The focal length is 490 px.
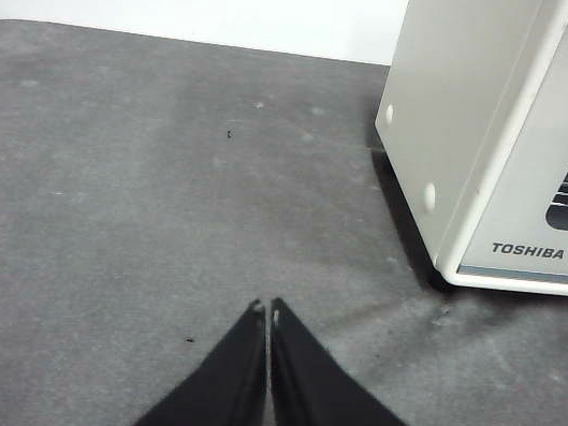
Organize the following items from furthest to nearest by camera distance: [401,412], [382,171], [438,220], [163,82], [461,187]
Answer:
[163,82] → [382,171] → [438,220] → [461,187] → [401,412]

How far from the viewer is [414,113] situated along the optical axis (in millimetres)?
352

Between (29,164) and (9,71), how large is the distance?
0.210m

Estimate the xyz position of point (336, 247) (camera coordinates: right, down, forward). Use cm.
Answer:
(3.7, 2.4, 34.4)

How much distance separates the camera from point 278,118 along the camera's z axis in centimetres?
51.0

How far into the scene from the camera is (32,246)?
30.2cm

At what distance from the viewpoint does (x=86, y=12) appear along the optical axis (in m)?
0.662

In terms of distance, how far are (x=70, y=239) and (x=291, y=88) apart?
0.353 metres

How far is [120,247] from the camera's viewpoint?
313mm

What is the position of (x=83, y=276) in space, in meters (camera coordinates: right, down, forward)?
(-0.119, 0.038, 0.288)

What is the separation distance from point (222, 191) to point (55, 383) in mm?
190

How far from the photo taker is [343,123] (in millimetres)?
521

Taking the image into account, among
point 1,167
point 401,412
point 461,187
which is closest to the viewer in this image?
point 401,412

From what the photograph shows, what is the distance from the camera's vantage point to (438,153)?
302 millimetres

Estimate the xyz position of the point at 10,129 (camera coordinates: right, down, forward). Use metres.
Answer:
(-0.238, -0.073, 0.417)

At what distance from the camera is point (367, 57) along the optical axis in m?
0.706

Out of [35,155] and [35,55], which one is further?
[35,55]

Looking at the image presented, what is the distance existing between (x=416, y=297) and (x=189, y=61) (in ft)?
1.460

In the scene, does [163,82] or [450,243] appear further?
[163,82]

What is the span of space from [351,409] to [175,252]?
10.03 inches

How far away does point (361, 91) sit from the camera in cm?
60.9
